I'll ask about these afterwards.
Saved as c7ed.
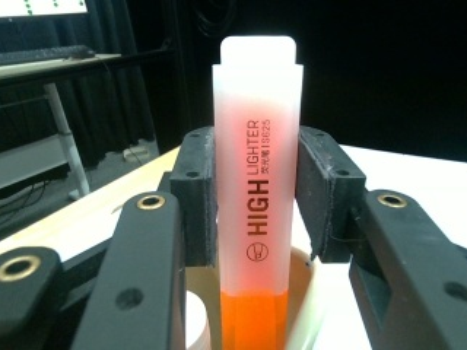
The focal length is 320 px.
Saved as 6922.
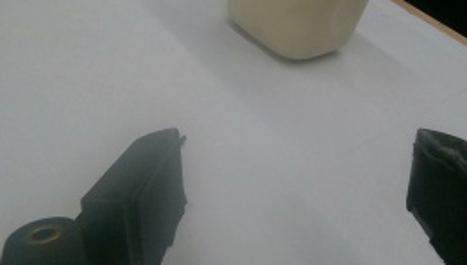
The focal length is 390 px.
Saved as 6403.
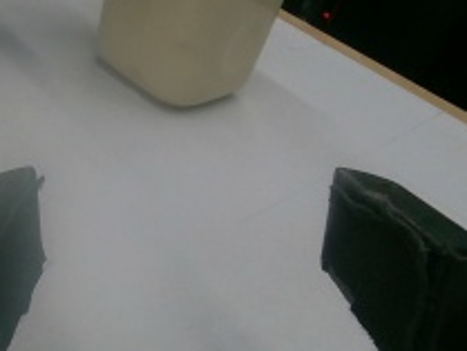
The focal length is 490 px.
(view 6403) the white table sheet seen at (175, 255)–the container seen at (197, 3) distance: 126 millimeters
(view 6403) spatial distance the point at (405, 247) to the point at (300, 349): 107 millimeters
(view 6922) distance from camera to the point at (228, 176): 180 millimeters
